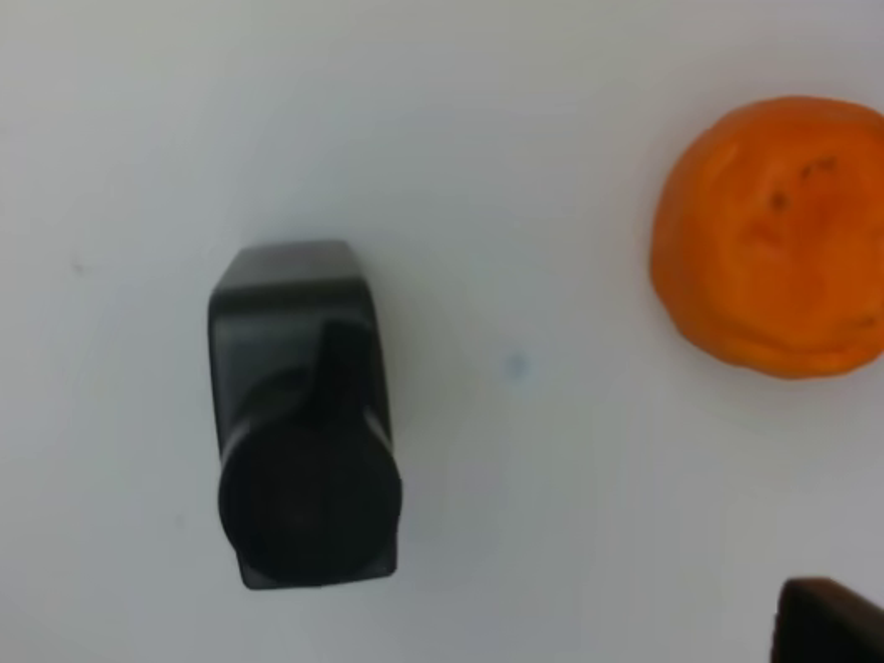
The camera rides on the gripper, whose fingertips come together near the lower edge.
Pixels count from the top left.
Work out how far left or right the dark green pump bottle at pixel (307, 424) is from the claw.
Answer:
Left by 0.5 inches
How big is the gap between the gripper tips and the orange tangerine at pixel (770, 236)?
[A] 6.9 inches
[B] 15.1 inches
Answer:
[A]
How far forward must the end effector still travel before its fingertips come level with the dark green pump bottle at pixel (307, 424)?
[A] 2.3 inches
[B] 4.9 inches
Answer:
[A]
